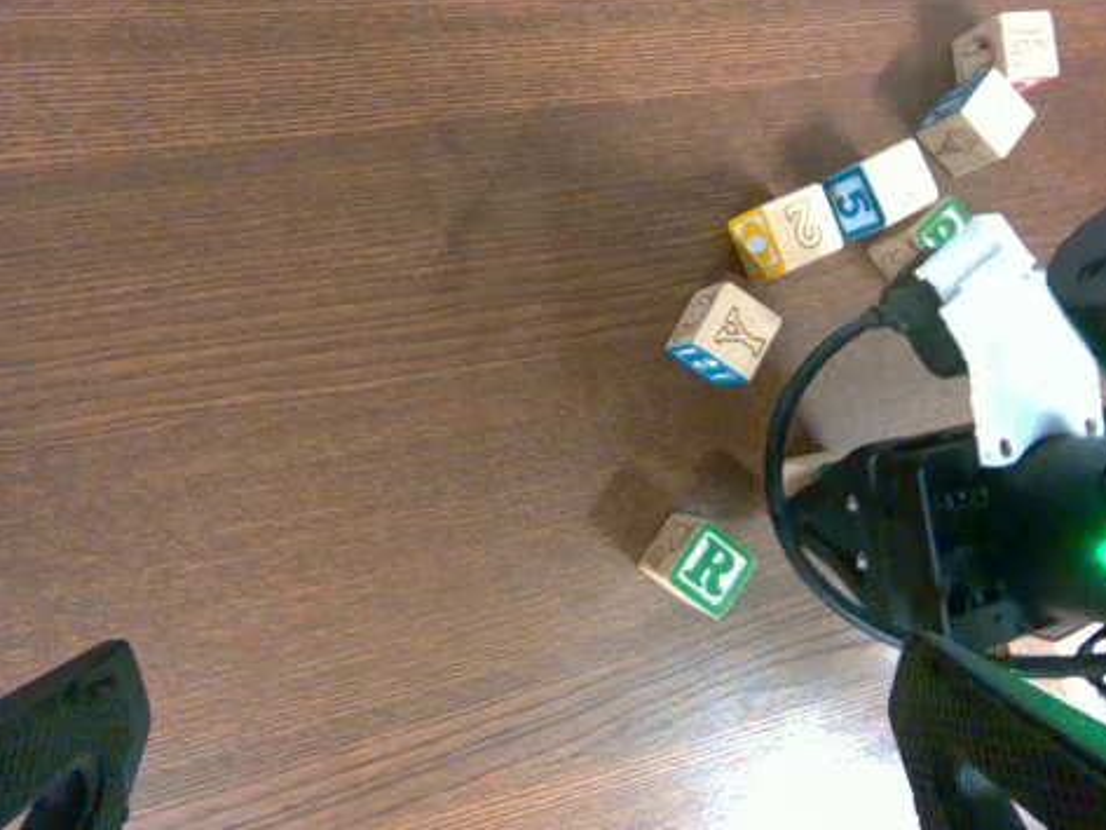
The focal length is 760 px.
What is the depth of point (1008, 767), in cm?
7.3
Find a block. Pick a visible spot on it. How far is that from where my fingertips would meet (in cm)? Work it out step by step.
Where the fingertips would meet: at (516, 678), depth ≈ 9.5 cm
Block: at (722, 336), depth ≈ 30.9 cm
Forward = object depth − fingertip depth = 30.9 − 9.5 = 21.4 cm
Right of the fingertips ≈ 8.2 cm
Down from the fingertips ≈ -6.3 cm
Distance = √(forward² + right² + down²) = √(21.4² + 8.2² + (-6.3)²) = 23.8 cm
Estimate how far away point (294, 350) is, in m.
0.30
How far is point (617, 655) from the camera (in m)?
0.33
